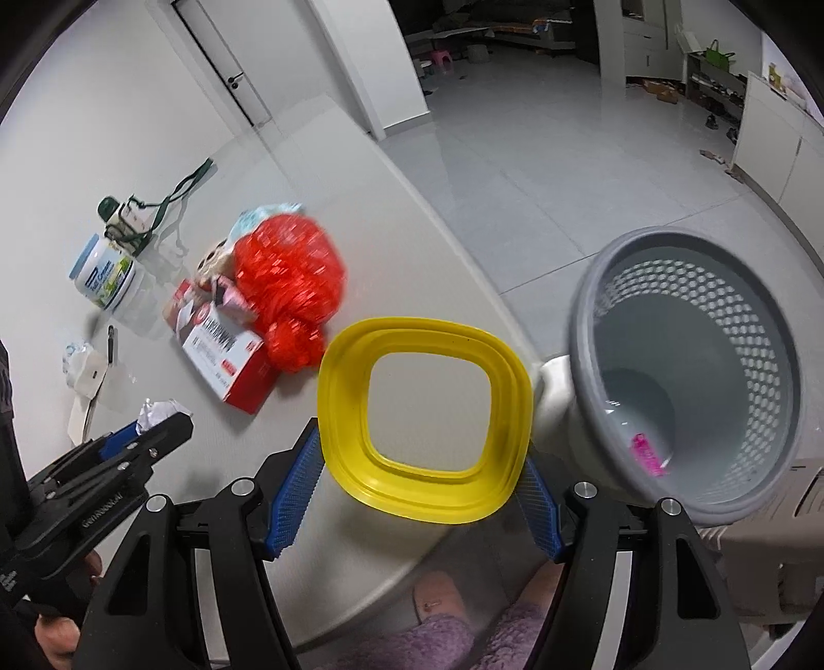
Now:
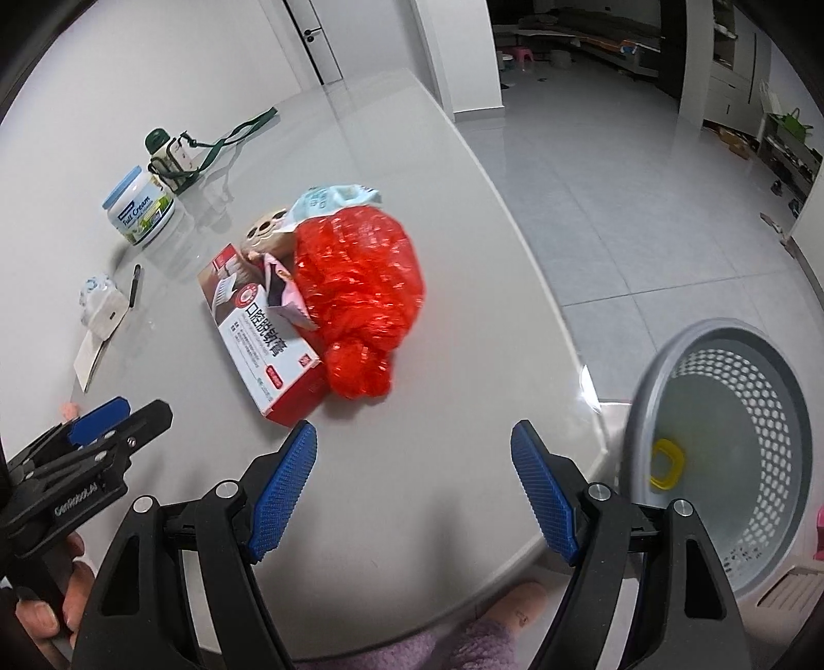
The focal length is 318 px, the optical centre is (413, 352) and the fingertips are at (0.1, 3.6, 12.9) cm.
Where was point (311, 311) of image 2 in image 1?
[253, 307]
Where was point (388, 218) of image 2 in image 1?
[302, 220]
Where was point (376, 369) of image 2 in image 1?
[311, 339]
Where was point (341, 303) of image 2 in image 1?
[270, 291]
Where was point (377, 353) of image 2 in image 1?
[307, 325]
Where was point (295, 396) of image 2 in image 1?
[247, 379]
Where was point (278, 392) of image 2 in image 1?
[233, 378]
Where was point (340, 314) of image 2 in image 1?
[270, 299]
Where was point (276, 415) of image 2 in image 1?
[235, 400]
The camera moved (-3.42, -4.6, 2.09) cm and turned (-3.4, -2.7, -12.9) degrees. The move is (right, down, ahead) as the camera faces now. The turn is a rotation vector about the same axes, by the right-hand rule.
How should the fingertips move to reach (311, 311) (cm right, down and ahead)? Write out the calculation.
Same point in image 1: (253, 307)
Lens distortion: too large to triangulate
Estimated depth ≈ 19.5 cm
Right of the camera ≈ -6.5 cm
Down from the camera ≈ -2.6 cm
Offset = (right, down, depth) − fingertips = (-6.5, -2.6, 19.5) − (0.1, 3.6, 12.9) = (-6.6, -6.2, 6.6) cm
Between the fingers? no
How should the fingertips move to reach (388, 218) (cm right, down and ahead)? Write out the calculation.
Same point in image 1: (302, 220)
Lens distortion: too large to triangulate
Estimated depth ≈ 20.0 cm
Right of the camera ≈ -1.7 cm
Down from the camera ≈ -9.0 cm
Offset = (right, down, depth) − fingertips = (-1.7, -9.0, 20.0) − (0.1, 3.6, 12.9) = (-1.8, -12.6, 7.1) cm
Between the fingers? no
